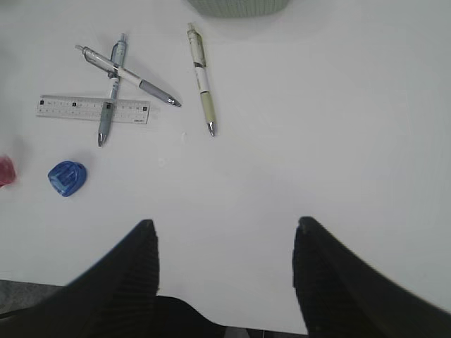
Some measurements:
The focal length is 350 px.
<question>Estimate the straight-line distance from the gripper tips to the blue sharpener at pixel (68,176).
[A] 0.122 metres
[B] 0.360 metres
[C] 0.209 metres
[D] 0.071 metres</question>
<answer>[B] 0.360 metres</answer>
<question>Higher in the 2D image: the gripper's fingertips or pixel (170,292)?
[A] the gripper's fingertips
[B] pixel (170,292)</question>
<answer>[A] the gripper's fingertips</answer>
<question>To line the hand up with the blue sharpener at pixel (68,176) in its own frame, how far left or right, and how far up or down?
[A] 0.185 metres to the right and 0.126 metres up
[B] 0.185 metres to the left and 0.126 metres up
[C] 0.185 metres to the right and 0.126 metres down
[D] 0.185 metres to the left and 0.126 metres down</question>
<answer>[D] 0.185 metres to the left and 0.126 metres down</answer>
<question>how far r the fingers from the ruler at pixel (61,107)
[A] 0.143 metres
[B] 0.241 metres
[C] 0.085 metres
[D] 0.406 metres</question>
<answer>[D] 0.406 metres</answer>
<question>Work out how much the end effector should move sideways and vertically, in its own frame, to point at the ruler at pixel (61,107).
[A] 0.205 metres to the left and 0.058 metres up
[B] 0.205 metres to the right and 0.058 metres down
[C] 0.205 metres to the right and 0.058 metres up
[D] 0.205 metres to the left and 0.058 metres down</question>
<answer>[D] 0.205 metres to the left and 0.058 metres down</answer>
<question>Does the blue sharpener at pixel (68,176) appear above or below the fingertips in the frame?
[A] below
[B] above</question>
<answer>[B] above</answer>
